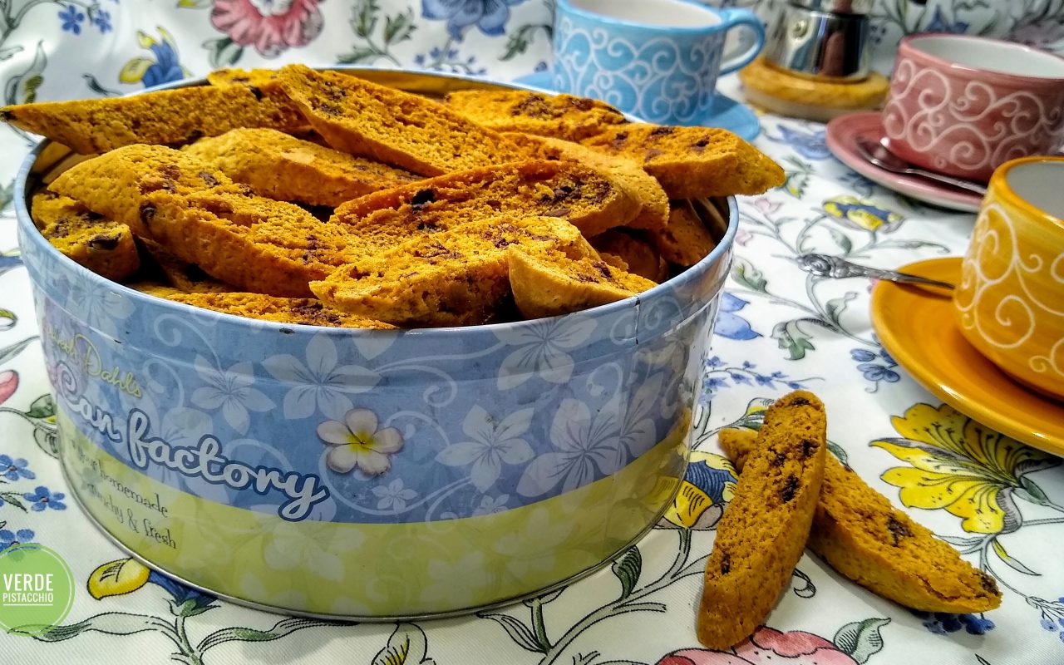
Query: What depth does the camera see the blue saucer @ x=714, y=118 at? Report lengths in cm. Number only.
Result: 57.3
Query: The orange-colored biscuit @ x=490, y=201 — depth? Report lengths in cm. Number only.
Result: 31.9
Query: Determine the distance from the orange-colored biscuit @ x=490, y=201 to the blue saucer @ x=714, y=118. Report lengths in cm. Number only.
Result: 27.7
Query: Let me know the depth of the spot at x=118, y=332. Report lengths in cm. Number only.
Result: 27.8
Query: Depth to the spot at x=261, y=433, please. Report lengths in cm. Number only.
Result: 27.7
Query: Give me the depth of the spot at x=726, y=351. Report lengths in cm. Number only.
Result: 42.5
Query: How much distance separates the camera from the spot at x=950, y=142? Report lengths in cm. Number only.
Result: 53.1
